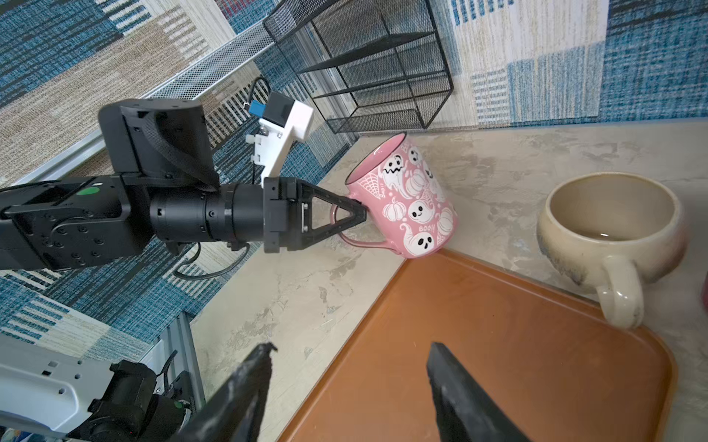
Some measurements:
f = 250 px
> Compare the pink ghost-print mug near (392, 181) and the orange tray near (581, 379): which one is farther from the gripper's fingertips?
The orange tray.
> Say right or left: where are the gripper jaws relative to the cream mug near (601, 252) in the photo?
Left.
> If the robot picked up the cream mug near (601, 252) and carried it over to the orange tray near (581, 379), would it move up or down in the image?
Down.
